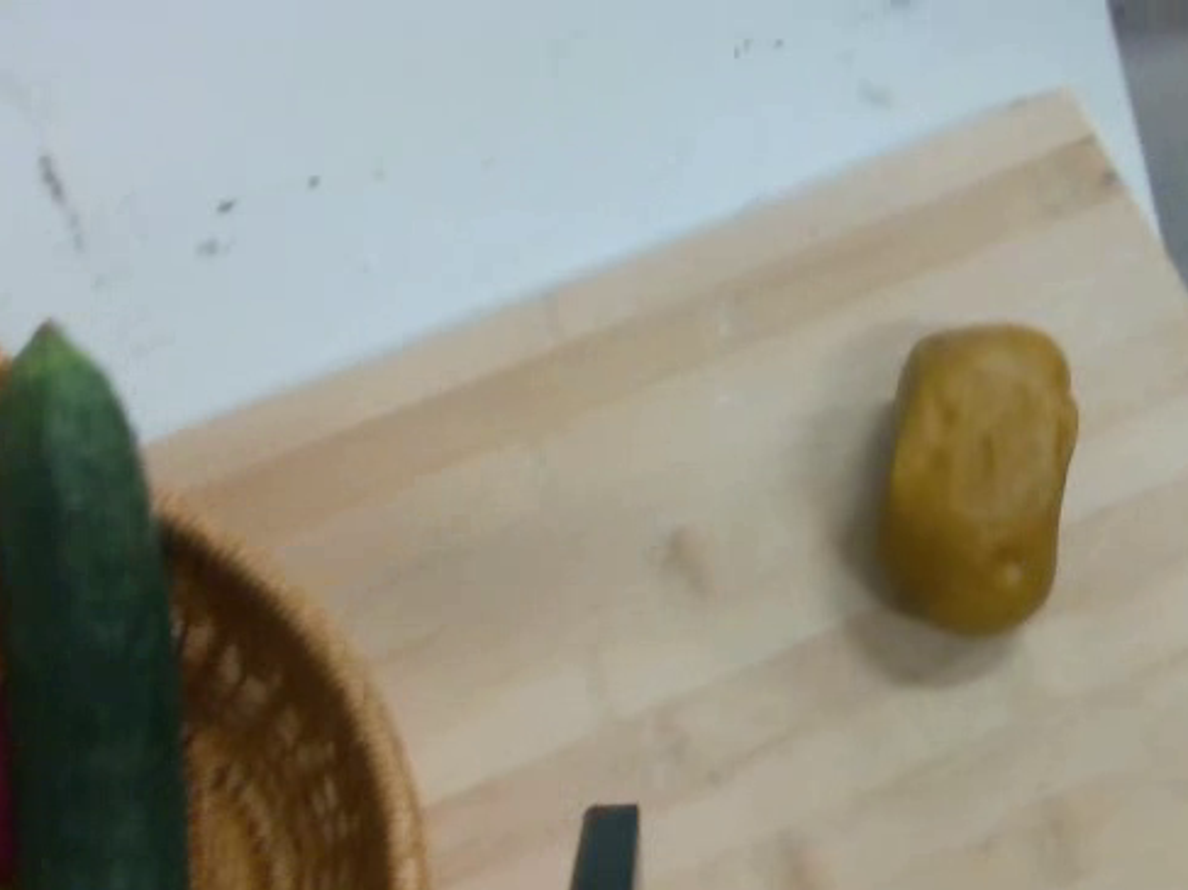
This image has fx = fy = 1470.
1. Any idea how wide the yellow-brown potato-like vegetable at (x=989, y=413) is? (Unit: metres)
0.05 metres.
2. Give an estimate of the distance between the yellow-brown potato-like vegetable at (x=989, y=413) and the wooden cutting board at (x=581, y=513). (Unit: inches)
5 inches.
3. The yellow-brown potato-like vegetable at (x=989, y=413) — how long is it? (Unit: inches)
4 inches.
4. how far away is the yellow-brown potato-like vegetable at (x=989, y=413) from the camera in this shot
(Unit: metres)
0.43 metres.
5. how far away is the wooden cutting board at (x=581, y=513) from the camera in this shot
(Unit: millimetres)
465 millimetres.
